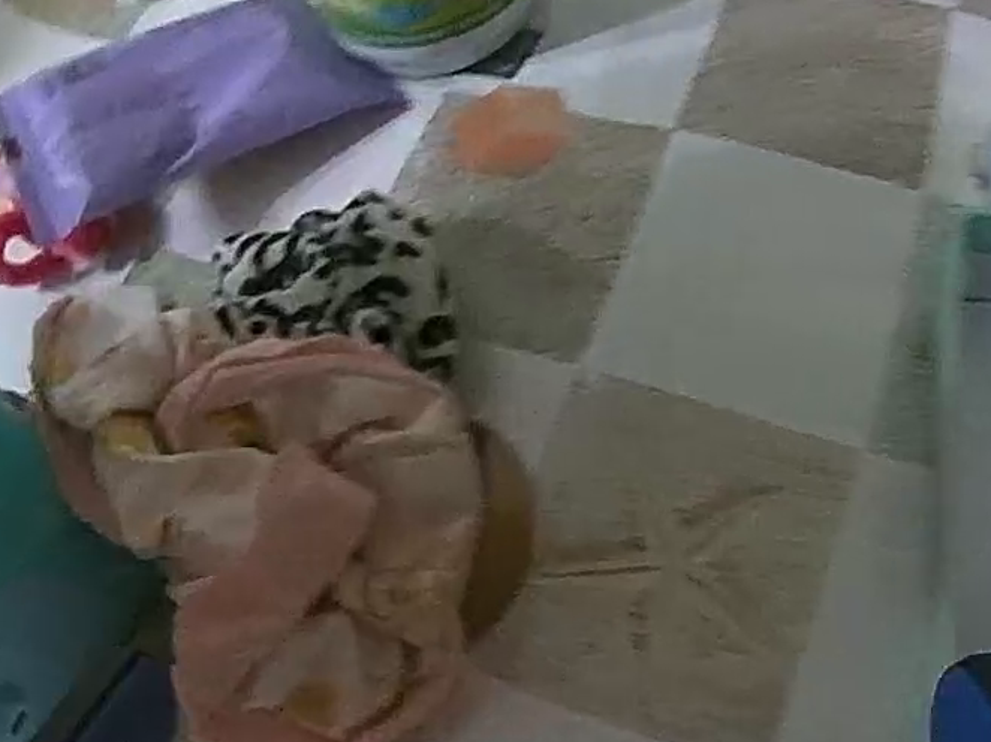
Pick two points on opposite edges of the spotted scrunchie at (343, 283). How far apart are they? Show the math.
True size ~ 4.9 cm
Opposite edges: (216, 249), (451, 295)
Size in the image = sqrt((451 - 216)**2 + (295 - 249)**2) = 239 px
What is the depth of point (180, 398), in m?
0.142
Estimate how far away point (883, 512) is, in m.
0.171
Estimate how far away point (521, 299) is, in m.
0.203
